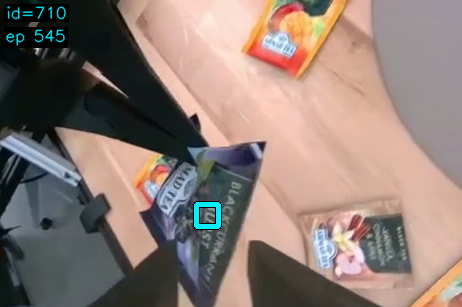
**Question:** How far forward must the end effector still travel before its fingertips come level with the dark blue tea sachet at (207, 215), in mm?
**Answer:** 19

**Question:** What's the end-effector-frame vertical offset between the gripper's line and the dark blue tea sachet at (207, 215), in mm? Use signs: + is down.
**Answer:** -5

